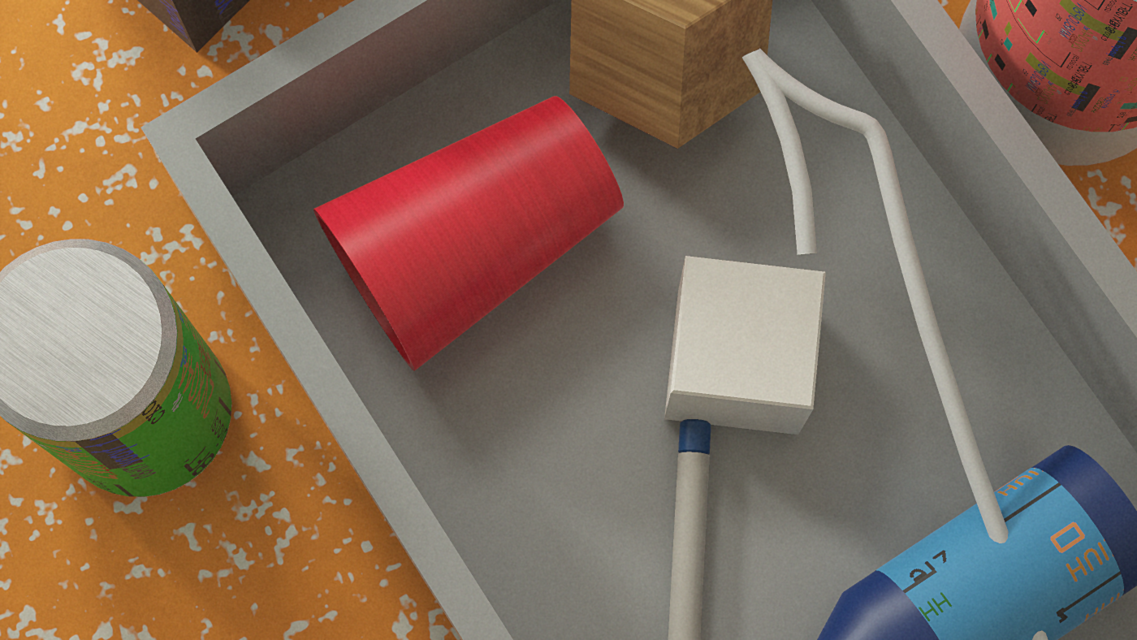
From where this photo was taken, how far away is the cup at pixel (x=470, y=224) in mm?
The depth is 730 millimeters.
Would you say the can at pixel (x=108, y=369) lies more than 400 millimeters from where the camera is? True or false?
true
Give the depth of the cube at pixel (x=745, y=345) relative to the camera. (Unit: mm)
Roughly 734 millimeters.
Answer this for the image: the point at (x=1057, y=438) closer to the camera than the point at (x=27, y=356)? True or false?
false
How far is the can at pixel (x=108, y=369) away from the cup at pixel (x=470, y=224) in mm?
Best guess: 140 millimeters.
